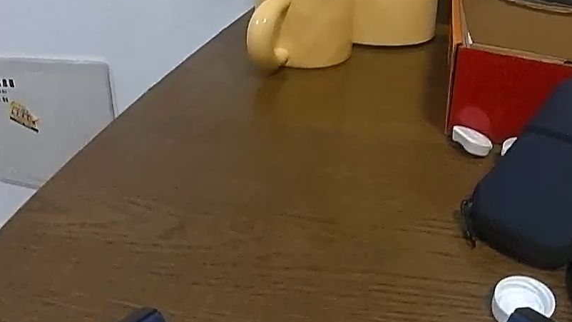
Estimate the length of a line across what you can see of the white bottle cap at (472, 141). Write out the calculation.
True span ≈ 3.0 cm
Endpoints: (451, 131), (490, 150)
Span in pixels = √((490 − 451)² + (150 − 131)²) = 43 px
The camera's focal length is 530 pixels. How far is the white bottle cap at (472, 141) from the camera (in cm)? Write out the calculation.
Depth = focal length × true span / span in pixels = 530 × 3.0 / 43 = 37.0 cm
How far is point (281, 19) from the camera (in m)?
0.47
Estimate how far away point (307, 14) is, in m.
0.47
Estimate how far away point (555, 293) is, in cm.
24.9
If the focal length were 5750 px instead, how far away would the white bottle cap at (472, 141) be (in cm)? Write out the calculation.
Depth = focal length × true span / span in pixels = 5750 × 3.0 / 43 = 401.2 cm
